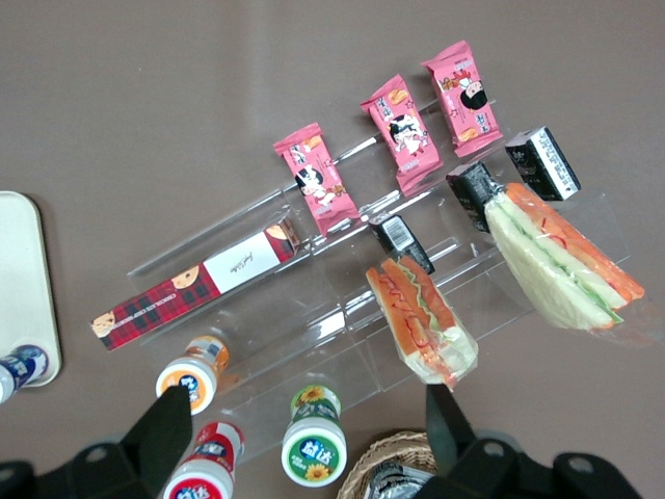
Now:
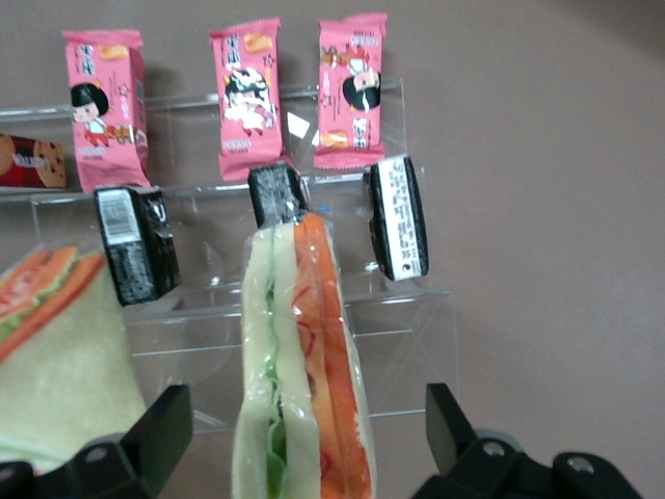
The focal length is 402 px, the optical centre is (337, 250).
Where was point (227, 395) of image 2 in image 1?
hidden
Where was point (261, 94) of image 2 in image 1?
[412, 127]
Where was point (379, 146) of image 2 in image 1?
[496, 125]
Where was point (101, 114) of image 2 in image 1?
[320, 184]
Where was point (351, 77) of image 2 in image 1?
[464, 91]
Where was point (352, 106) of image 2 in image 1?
[471, 109]
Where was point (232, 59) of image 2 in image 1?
[387, 114]
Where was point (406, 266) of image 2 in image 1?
[568, 189]
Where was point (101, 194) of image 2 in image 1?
[384, 224]
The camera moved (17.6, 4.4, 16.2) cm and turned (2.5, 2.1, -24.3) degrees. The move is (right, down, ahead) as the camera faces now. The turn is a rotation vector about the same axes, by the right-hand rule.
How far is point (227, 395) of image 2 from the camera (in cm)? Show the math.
In image 1: hidden, so can't triangulate
Depth by eye ≈ 40.1 cm
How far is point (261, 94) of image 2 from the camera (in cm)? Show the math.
In image 1: (412, 127)
Lens distortion: small
Without the rotation = (412, 127) rotated by (-2.5, -2.1, 24.3) degrees = (436, 184)
Shift in x = 436 - 261 = 175 px
Pixels from centre = 436 - 337 = 99 px
Depth = (focal length * move right - pixels from centre * move ahead) / shift = (402 * 17.6 - 99 * 16.2) / 175 = (7075.2 - 1603.8) / 175 = 5471.4 / 175 = 31.3 cm
